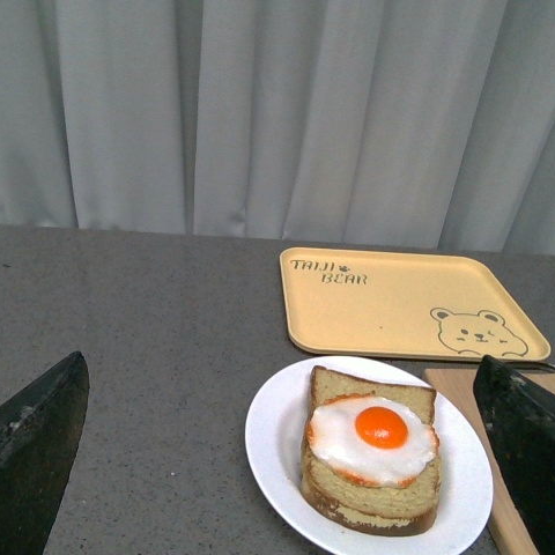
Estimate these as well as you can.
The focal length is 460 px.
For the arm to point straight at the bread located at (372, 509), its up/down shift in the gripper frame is 236 millimetres down.
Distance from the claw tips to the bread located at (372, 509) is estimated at 281 millimetres.
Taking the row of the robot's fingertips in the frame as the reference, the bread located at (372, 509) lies below it.
